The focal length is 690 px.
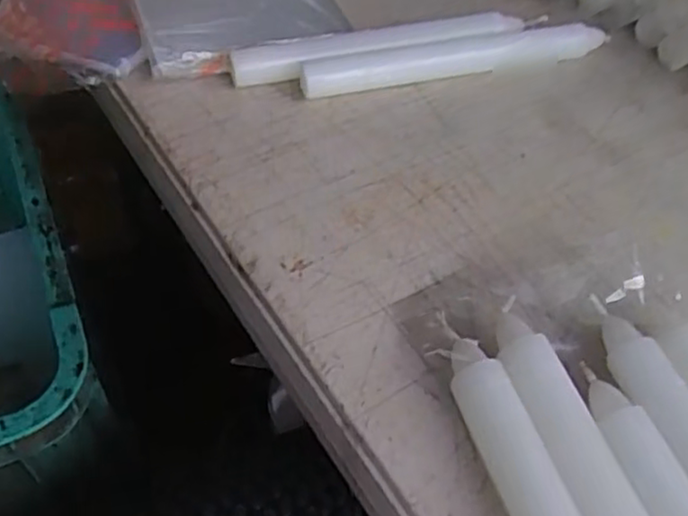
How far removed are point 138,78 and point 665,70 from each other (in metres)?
0.334

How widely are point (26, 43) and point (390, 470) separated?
0.364 m

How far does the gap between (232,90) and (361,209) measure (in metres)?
0.122

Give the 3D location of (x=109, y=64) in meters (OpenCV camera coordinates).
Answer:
(-0.141, -0.117, 0.415)

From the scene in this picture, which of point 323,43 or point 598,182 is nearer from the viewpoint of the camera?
point 598,182

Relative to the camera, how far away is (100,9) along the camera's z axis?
457mm

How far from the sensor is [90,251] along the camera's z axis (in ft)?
3.741

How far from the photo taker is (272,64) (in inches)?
16.15

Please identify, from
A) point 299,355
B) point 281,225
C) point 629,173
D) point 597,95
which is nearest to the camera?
point 299,355

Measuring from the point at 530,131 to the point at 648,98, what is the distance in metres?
0.086

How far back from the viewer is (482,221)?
35.1 cm

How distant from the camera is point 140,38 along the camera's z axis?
429 mm

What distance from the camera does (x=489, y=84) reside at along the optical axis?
43.0 cm

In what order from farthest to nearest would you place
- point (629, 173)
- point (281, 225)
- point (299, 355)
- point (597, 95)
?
point (597, 95)
point (629, 173)
point (281, 225)
point (299, 355)

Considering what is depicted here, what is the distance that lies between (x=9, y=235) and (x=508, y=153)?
755 millimetres

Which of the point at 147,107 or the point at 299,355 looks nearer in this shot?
the point at 299,355

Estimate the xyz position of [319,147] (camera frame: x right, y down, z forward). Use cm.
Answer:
(-1.3, -6.1, 38.2)

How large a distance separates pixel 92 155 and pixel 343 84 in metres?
0.896

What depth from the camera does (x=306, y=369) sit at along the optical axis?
0.984ft

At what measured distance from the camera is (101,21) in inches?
17.66

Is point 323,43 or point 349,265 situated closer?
point 349,265

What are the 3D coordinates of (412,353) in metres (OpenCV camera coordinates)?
(0.029, 0.041, 0.297)

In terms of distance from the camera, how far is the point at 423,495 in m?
0.261
